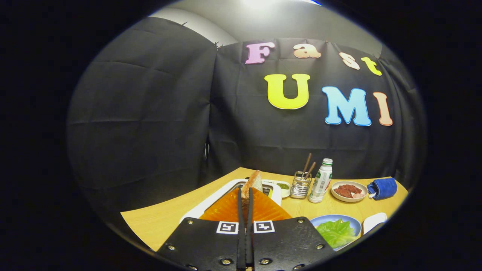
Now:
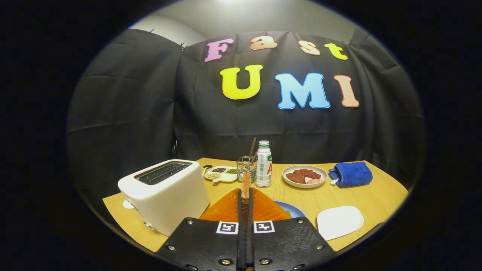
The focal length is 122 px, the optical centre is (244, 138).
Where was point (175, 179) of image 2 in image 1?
hidden
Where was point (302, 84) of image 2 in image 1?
[347, 99]
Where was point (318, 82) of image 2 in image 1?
[362, 99]
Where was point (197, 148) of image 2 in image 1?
[235, 157]
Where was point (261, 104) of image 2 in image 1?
[308, 116]
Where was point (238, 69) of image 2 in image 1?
[284, 76]
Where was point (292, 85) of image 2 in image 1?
[338, 99]
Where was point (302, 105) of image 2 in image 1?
[348, 121]
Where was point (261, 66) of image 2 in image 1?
[308, 76]
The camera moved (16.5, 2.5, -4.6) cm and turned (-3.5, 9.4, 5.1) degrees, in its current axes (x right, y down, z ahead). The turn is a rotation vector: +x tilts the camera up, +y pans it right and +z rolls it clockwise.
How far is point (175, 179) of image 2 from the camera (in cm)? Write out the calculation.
In image 1: hidden, so can't triangulate
Estimated depth ≈ 18.9 cm
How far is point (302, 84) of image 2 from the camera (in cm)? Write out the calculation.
In image 1: (347, 99)
Lens distortion: too large to triangulate
Estimated depth ≈ 67.1 cm
